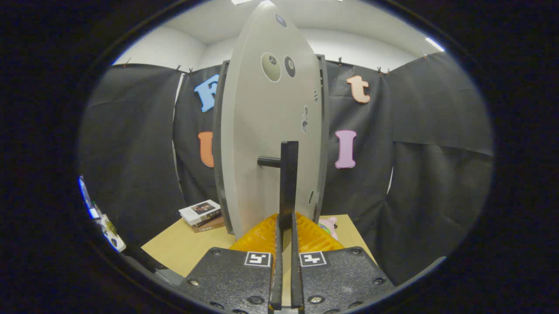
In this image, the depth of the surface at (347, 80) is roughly 0.873 m.
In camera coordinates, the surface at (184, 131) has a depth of 0.957 m.
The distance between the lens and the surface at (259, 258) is 0.061 m.
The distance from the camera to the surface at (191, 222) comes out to 0.569 m.
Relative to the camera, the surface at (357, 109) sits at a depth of 0.903 m.
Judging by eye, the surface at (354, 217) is 1.027 m from the camera.
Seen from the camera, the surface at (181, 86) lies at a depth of 0.899 m.
